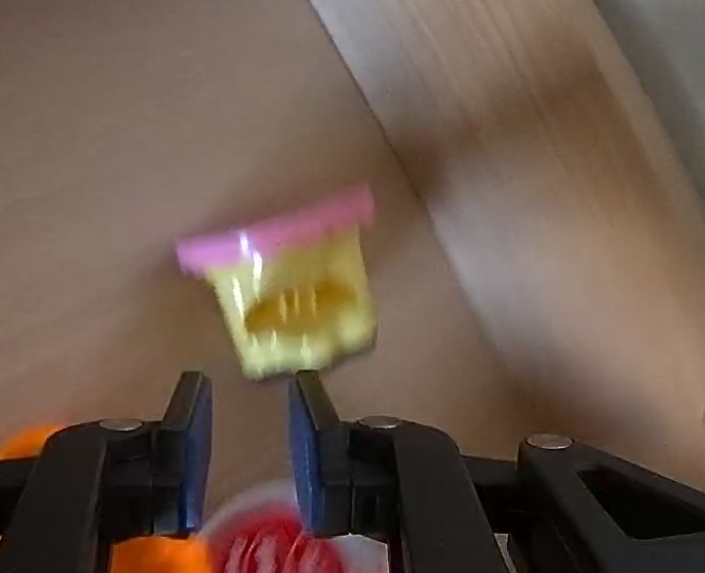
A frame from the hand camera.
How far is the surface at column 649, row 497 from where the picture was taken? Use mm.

86

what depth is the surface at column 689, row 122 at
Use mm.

272

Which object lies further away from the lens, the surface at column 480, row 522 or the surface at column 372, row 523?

surface at column 372, row 523

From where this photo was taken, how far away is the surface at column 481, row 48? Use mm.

259

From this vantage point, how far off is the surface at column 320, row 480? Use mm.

106

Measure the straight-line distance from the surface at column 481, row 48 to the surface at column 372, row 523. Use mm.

197

